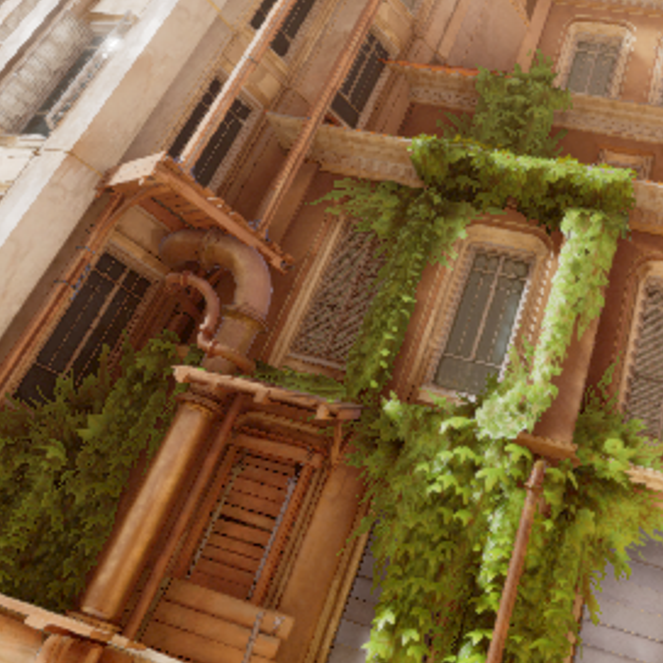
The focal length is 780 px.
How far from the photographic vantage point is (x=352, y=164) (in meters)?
13.7

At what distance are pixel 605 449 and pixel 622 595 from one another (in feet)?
5.93

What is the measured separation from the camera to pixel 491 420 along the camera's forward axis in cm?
1094

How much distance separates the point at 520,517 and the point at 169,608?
464 cm

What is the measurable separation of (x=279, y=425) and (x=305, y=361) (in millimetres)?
1090

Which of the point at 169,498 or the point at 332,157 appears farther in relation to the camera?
the point at 332,157

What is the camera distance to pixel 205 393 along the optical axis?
11493mm

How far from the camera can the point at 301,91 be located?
50.1ft

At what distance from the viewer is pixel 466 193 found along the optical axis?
508 inches

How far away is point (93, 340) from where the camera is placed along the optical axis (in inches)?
515

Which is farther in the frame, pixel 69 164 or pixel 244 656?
pixel 69 164

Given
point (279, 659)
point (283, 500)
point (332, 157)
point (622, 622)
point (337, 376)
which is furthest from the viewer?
point (332, 157)

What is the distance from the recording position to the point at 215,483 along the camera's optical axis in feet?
39.0

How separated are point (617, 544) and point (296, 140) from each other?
812 cm

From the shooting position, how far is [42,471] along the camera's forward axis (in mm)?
11611

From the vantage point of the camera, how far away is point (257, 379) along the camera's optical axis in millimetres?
11948

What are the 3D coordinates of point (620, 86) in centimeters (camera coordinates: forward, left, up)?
(1618, -648, 551)

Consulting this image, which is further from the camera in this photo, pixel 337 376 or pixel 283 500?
pixel 337 376

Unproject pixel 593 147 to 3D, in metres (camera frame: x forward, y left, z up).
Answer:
(15.72, -5.62, 3.95)

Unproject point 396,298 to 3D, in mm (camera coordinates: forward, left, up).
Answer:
(12353, -1063, 560)

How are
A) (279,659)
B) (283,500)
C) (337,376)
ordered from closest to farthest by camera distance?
(279,659) → (283,500) → (337,376)

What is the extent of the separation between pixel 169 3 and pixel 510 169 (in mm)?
6491

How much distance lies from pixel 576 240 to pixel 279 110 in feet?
21.2
